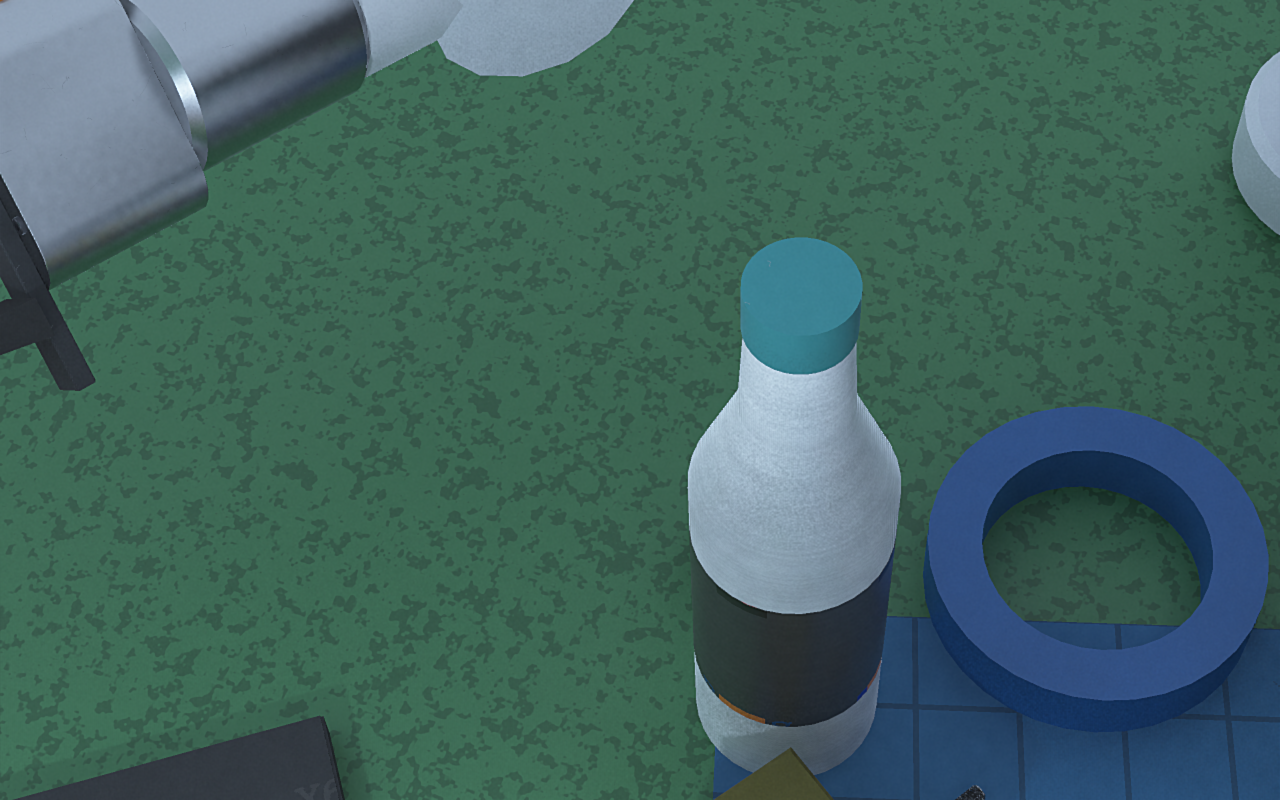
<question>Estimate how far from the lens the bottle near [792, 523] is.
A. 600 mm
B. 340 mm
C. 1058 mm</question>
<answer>A. 600 mm</answer>
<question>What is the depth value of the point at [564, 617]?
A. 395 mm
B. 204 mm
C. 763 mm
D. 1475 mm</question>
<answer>C. 763 mm</answer>
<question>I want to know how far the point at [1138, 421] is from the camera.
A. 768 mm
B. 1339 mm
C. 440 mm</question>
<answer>A. 768 mm</answer>
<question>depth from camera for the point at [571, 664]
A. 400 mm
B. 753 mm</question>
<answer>B. 753 mm</answer>
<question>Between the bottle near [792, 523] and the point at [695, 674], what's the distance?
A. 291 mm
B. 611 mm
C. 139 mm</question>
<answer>C. 139 mm</answer>
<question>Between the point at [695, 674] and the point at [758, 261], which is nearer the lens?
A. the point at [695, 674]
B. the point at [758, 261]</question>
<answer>B. the point at [758, 261]</answer>
